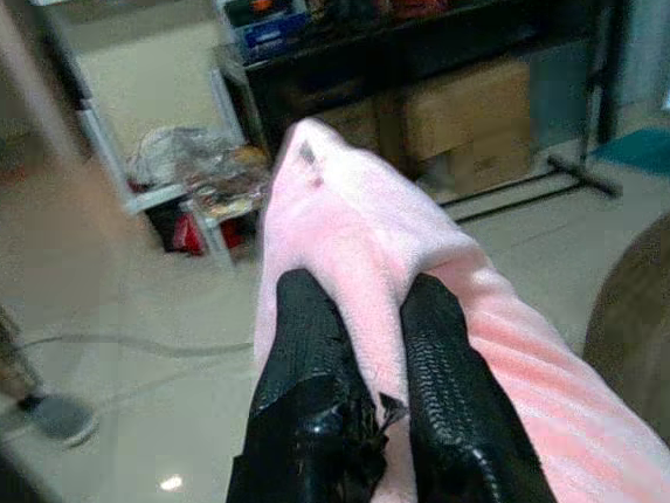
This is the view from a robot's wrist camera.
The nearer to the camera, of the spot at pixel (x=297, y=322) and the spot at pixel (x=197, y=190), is the spot at pixel (x=297, y=322).
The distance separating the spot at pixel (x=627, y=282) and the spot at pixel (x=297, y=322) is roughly 528 mm.
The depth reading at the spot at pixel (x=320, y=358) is 63 mm.
